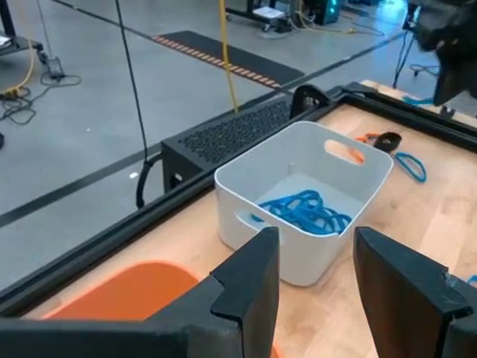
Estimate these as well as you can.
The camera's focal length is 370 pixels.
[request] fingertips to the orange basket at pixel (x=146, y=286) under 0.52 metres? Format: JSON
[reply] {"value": true}
